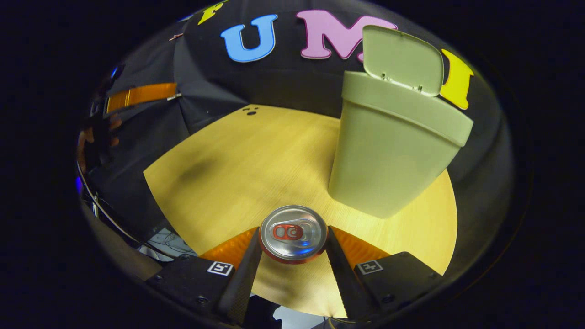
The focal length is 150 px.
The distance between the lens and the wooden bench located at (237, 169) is 0.389 m.
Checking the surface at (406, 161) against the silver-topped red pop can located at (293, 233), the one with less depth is the silver-topped red pop can located at (293, 233).
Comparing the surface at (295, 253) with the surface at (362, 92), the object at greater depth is the surface at (362, 92).
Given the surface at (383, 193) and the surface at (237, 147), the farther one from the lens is the surface at (237, 147).
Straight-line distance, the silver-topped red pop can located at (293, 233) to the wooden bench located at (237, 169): 0.320 m.
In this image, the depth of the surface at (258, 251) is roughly 0.109 m.
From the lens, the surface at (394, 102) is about 0.115 m away.
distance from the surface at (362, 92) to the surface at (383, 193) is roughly 0.186 m
